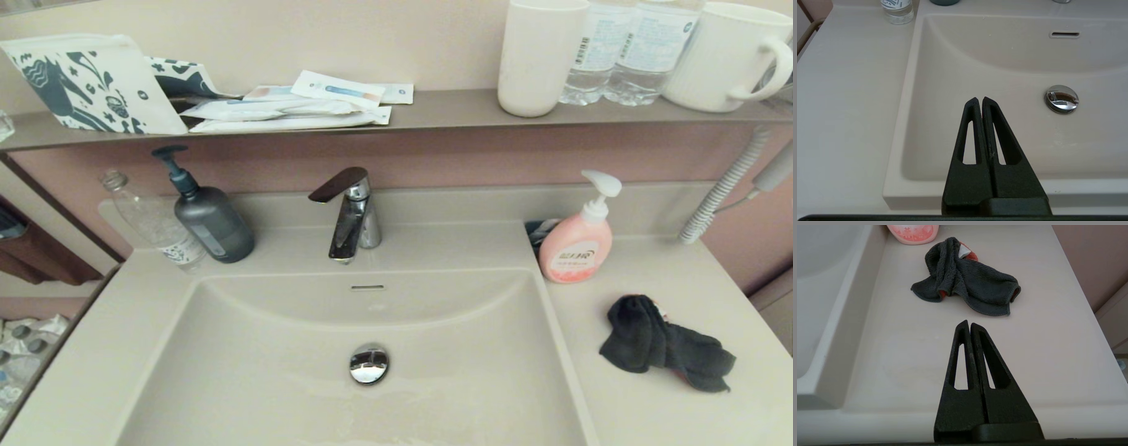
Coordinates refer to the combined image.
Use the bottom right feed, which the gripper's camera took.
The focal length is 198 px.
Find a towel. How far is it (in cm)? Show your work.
Pixel: (965, 278)
Opposite edges: (925, 262), (1010, 302)
Size in pixels = sqrt((1010 - 925)**2 + (302 - 262)**2) = 94 px
Physical size ~ 16.5 cm
Distance from the camera = focal length * physical size / size in pixels = 198 * 16.5 / 94 = 34.8 cm
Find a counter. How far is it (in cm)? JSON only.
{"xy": [907, 356], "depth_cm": 28.8}
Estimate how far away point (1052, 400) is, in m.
0.253
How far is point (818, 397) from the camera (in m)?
0.217
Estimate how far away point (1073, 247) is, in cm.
51.8
